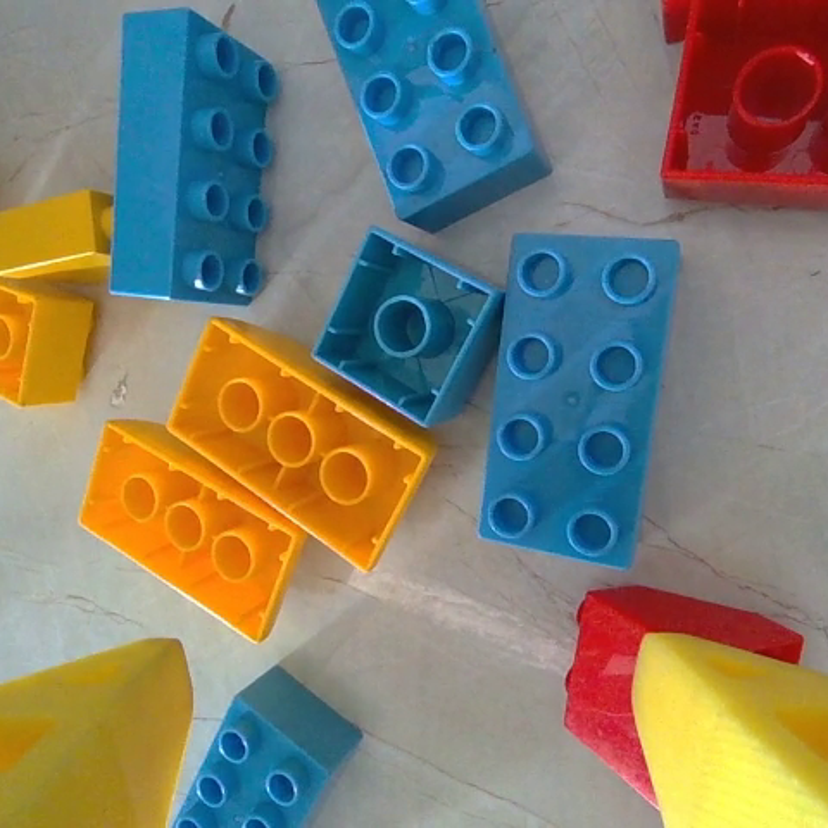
Q1. Should I tell a person facing the camera to turn to their left from the orange lego @ (340, 464) to find the red lego @ (616, 616)?
1. no
2. yes
A1. 2. yes

Q2. From the camera's view, which way should the blue brick @ (454, 145) be slid if it is meant to get closer to the red lego @ (616, 616) sideways: right or left?
1. right
2. left
A2. 1. right

